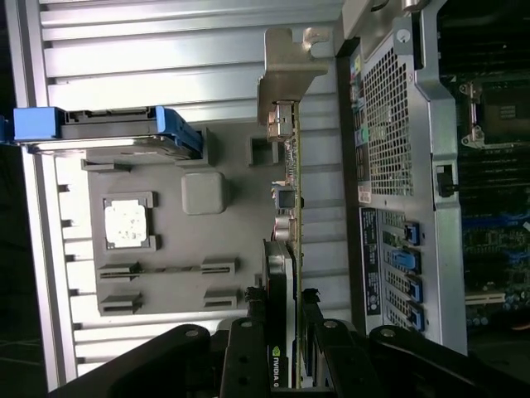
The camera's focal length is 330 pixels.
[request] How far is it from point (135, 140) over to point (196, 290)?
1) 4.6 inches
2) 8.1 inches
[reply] 2
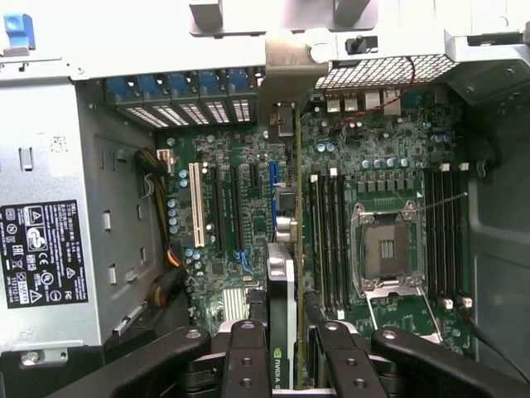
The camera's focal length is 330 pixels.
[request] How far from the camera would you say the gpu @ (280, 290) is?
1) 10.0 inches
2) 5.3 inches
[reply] 2
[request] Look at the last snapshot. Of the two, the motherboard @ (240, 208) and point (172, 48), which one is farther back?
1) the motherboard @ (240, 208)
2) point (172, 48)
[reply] 1
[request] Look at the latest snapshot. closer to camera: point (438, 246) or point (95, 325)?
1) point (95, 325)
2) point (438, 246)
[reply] 1
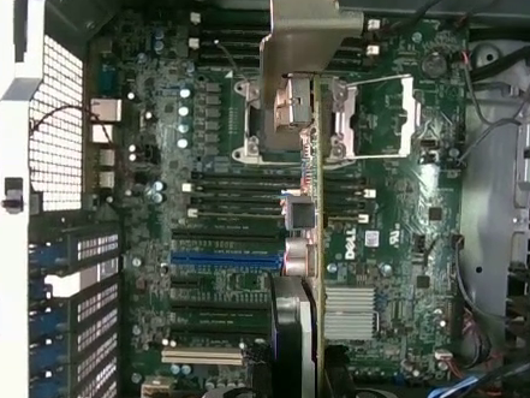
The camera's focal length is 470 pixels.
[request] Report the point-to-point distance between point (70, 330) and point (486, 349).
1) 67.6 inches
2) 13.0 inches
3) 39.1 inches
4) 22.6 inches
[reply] 2
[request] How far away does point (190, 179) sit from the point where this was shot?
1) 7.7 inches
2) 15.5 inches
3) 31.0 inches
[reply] 2
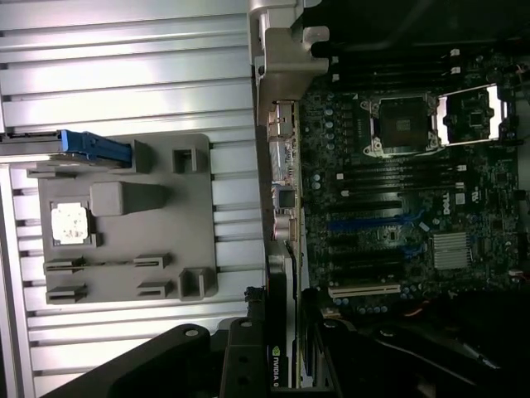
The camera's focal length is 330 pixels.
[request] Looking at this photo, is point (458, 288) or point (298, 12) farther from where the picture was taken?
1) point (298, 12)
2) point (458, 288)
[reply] 2
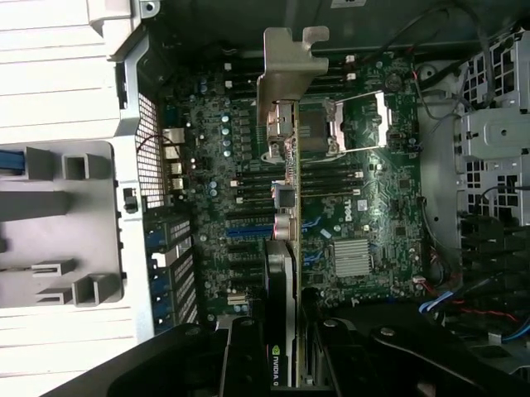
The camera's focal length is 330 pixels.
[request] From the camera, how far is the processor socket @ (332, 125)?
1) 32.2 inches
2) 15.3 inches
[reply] 2
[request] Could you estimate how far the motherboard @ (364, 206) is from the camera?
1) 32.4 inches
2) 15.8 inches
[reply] 2
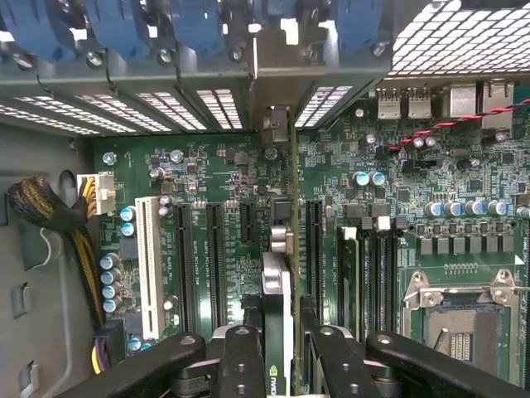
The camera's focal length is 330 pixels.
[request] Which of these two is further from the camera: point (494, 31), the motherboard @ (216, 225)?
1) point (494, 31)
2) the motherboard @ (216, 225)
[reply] 2
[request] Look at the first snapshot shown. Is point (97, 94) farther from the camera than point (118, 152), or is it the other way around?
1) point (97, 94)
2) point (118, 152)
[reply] 1
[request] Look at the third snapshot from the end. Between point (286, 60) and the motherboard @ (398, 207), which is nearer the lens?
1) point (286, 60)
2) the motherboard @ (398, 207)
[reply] 1
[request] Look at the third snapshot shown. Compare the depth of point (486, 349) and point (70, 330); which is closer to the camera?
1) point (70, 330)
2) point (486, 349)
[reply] 1
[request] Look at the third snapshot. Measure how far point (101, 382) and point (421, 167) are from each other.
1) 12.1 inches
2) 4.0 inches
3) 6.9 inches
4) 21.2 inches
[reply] 1
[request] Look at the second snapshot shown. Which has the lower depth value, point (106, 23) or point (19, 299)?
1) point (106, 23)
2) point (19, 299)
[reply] 2
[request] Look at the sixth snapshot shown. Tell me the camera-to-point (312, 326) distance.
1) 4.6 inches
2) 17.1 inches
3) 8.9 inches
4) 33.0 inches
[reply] 1
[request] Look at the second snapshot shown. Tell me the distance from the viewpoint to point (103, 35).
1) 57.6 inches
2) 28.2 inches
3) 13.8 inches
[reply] 3
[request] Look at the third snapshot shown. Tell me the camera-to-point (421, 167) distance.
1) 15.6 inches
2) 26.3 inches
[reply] 1
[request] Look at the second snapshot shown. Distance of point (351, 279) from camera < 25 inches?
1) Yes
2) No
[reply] 1
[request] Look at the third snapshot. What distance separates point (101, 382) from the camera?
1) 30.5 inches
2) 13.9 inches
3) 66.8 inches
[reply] 2
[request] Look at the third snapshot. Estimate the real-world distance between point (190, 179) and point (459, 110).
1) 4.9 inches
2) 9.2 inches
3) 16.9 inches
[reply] 2
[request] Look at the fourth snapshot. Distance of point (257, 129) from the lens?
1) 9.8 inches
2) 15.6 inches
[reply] 2
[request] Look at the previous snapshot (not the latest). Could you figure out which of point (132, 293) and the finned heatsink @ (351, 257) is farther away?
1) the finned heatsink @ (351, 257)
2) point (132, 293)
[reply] 1
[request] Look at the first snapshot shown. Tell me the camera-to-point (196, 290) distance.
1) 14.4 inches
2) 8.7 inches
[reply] 1
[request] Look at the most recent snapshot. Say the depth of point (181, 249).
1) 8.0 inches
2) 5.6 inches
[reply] 1
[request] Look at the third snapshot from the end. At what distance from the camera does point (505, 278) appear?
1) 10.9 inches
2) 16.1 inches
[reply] 2
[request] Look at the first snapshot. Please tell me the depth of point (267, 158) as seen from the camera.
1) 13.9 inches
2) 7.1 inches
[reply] 1
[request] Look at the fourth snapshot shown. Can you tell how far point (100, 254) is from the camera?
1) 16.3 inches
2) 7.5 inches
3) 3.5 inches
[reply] 1
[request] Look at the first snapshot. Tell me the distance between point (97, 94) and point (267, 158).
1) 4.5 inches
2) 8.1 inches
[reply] 2
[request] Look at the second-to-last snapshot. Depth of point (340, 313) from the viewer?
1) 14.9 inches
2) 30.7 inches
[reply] 1
